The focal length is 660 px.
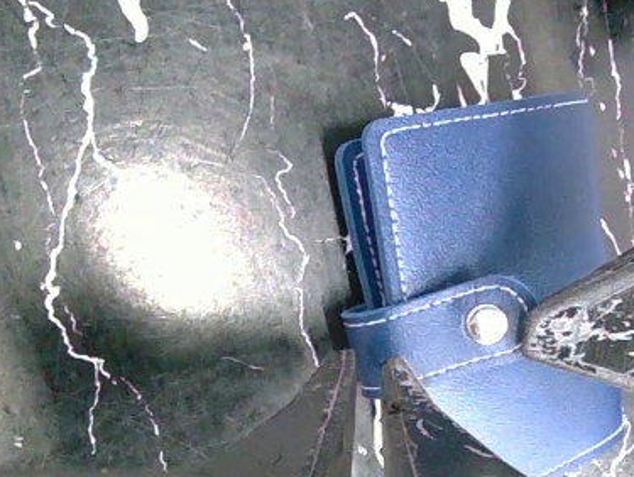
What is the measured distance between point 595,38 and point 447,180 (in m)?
0.08

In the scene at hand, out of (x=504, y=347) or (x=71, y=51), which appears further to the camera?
(x=504, y=347)

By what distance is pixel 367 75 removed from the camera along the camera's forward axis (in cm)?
16.9

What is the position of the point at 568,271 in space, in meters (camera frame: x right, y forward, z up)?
(0.070, 0.177, -0.009)

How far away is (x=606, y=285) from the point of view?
136 millimetres

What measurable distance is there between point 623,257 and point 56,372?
12.5cm

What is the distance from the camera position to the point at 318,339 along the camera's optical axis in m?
0.17

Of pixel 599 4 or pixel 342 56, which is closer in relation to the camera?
pixel 342 56

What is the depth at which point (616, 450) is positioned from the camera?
0.21 meters

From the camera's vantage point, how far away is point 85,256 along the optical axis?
144mm

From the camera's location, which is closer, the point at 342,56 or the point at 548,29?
the point at 342,56

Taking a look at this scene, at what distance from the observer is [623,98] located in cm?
20.7

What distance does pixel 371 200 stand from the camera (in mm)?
155

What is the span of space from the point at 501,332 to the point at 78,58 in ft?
0.37

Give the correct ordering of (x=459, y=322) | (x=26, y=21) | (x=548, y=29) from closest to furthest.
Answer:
(x=26, y=21) → (x=459, y=322) → (x=548, y=29)

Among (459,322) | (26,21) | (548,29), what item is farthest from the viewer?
(548,29)

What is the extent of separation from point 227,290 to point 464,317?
0.06 metres

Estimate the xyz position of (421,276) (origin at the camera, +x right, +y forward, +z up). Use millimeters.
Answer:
(25, 158, -9)

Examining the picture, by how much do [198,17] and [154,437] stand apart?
9.4 cm

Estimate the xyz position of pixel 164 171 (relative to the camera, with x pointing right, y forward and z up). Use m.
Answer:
(-0.033, 0.150, 0.014)

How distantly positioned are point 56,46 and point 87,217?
1.37 inches

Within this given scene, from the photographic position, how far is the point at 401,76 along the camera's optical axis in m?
0.17

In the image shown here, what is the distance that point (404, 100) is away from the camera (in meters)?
0.17
